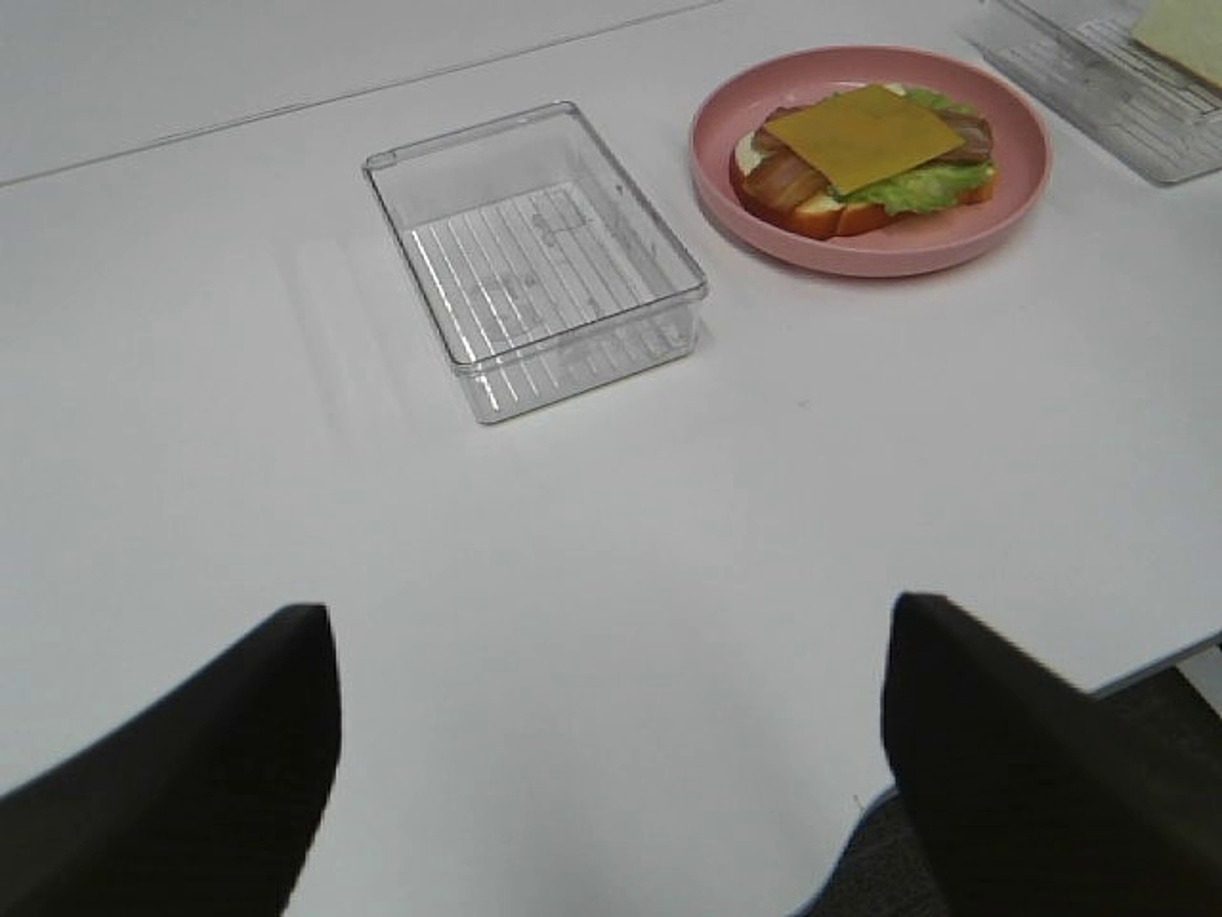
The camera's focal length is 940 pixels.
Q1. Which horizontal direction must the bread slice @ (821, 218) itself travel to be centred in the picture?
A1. Left

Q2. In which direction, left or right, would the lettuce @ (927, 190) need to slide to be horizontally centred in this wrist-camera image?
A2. Left

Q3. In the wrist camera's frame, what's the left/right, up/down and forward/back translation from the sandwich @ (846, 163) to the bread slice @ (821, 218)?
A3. 1.6 cm to the left / 3.3 cm down / 0.8 cm back

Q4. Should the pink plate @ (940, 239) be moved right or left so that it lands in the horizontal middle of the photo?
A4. Left

